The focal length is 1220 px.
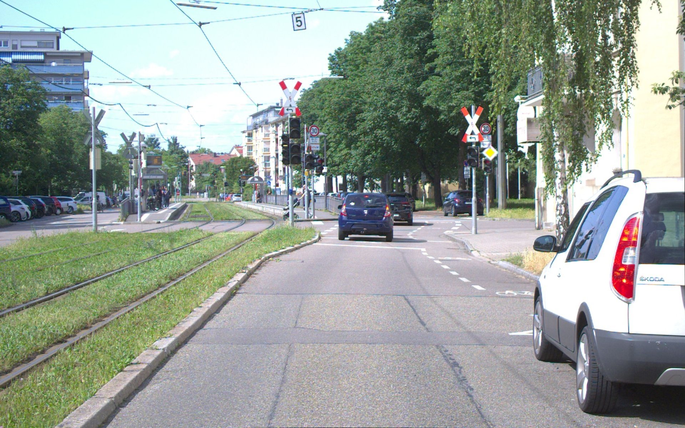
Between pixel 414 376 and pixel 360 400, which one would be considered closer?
pixel 360 400

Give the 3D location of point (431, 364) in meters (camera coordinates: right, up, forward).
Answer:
(0.81, -1.36, 10.77)

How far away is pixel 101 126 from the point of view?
42.6m

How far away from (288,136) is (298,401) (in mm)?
33601

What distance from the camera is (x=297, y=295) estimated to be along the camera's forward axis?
17.9 meters

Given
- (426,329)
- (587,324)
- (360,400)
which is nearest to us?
(587,324)

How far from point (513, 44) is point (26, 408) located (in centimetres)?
1247

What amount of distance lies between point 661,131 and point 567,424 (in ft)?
77.7

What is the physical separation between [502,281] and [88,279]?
23.3 ft

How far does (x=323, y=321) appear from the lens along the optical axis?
14156 millimetres

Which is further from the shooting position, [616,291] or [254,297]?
[254,297]

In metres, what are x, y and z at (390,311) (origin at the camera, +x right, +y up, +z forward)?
(0.63, -1.28, 15.38)

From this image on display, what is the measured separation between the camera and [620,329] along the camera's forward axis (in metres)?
7.82

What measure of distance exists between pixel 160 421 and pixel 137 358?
2.02 meters

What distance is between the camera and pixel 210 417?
8225mm

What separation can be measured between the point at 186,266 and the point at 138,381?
1418 cm

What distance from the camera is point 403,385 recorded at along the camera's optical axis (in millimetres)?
9559

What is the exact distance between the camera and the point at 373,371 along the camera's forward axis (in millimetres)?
10359

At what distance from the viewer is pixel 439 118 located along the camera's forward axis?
245 feet

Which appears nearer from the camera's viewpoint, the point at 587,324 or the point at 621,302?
the point at 621,302

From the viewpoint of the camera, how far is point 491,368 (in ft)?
34.7

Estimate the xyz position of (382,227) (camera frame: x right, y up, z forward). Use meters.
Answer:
(1.29, -0.54, 37.25)

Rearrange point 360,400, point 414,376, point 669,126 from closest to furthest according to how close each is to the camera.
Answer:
point 360,400 → point 414,376 → point 669,126
